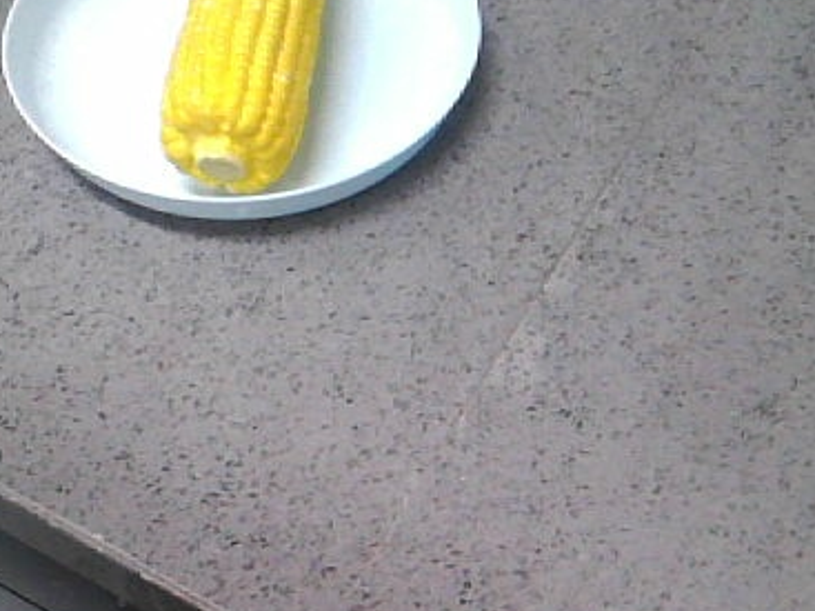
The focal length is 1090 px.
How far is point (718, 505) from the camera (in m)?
0.335
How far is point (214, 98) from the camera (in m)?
0.370
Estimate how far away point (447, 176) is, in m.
0.409
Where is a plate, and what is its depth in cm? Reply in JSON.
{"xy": [96, 16], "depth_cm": 45.4}
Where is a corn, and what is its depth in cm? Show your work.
Location: (247, 45)
Edges: (179, 44), (315, 66)
Apparent size = sqrt((315 - 179)**2 + (66 - 44)**2) = 138 px
Real size ~ 4.9 cm
Depth = focal length * real size / apparent size = 1090 * 4.9 / 138 = 38.7 cm
